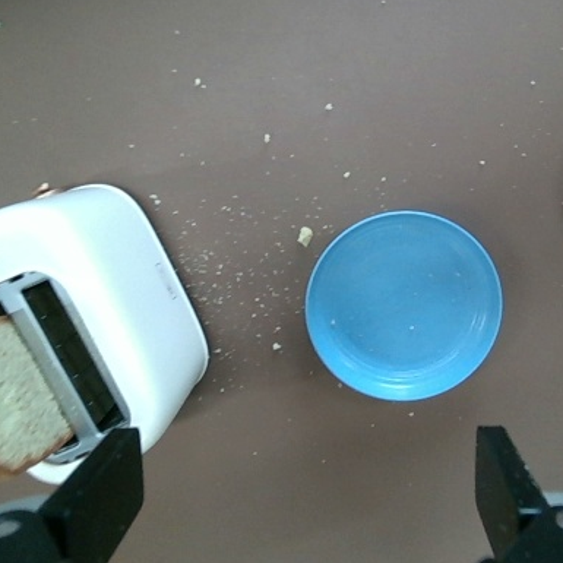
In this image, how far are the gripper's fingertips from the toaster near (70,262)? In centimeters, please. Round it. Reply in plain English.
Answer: The toaster near (70,262) sits 32 centimeters from the gripper's fingertips.
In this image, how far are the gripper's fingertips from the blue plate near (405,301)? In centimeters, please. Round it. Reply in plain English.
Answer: The blue plate near (405,301) sits 43 centimeters from the gripper's fingertips.
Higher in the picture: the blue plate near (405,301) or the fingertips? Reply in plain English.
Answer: The blue plate near (405,301) is higher in the picture.
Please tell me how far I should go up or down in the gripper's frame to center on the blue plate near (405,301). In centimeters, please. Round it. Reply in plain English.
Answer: The gripper's vertical error to the blue plate near (405,301), expressed in its own frame, is 5 centimeters down.
